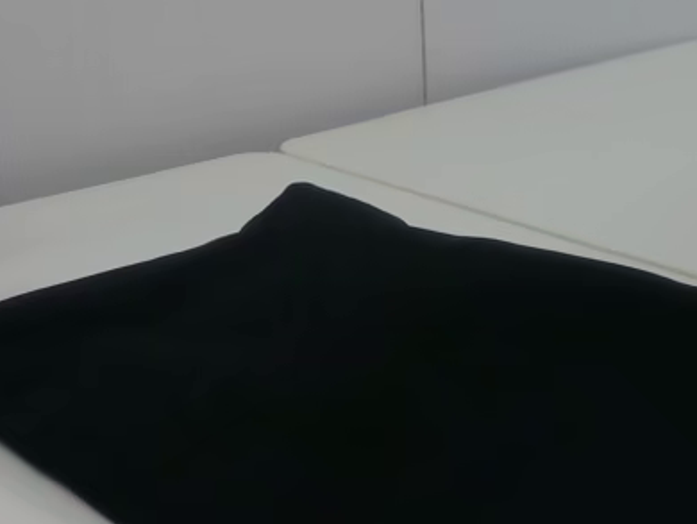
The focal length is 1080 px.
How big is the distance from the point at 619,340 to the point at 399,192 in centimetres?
25.9

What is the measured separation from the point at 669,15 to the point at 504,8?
204 mm

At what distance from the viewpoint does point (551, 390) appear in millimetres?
435

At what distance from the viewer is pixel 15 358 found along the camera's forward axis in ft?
1.55

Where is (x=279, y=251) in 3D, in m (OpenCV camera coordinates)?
(-0.037, -0.006, 0.580)

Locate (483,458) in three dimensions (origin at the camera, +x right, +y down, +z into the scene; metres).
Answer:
(0.047, 0.069, 0.387)

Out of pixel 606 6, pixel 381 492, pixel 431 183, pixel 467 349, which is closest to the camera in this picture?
pixel 381 492

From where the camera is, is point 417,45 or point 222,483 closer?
point 222,483

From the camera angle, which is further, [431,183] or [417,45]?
[417,45]

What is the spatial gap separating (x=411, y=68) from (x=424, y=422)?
601 mm

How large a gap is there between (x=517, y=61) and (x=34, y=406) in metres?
0.70

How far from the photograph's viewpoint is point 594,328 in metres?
0.49

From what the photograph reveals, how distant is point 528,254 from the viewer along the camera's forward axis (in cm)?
57.8

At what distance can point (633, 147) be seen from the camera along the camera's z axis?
0.77 metres

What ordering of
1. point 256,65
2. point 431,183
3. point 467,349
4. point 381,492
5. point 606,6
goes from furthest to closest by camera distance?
point 606,6 → point 256,65 → point 431,183 → point 467,349 → point 381,492

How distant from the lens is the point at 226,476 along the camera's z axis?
15.07 inches

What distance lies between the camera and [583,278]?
543mm

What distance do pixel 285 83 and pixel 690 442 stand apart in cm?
58.2

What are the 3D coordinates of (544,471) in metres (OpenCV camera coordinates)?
(0.066, 0.071, 0.377)

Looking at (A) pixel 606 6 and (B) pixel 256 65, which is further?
(A) pixel 606 6

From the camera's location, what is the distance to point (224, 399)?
1.423 ft

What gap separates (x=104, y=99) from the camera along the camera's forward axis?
82.6 centimetres

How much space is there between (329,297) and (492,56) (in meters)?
0.54
